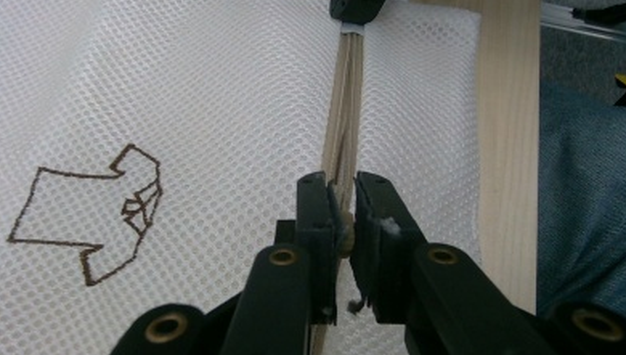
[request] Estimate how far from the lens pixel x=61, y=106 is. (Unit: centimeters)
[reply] Approximately 17.4 centimetres.
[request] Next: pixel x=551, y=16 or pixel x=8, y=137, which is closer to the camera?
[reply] Pixel x=8, y=137.
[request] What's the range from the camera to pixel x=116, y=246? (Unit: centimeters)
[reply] Approximately 15.2 centimetres.
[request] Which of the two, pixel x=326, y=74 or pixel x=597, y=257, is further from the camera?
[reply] Pixel x=597, y=257.
